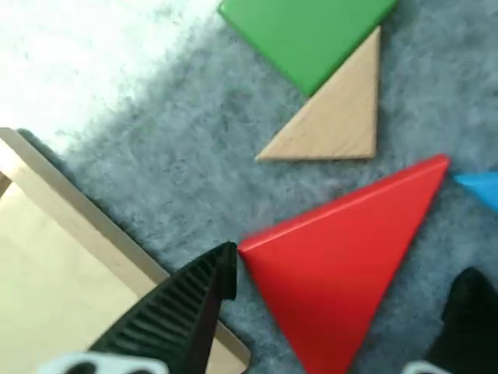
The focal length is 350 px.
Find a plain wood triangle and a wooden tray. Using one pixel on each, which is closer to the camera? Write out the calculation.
Plain wood triangle: pixel (334, 125), depth ≈ 9.8 cm
Wooden tray: pixel (86, 222), depth ≈ 12.1 cm
Comparison: 9.8 < 12.1
Closer: plain wood triangle
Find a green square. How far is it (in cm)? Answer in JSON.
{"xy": [307, 32], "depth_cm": 9.2}
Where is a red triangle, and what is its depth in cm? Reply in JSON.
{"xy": [350, 234], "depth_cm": 10.3}
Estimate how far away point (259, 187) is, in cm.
11.6
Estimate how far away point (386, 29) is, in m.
0.097
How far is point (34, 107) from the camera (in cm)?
12.1
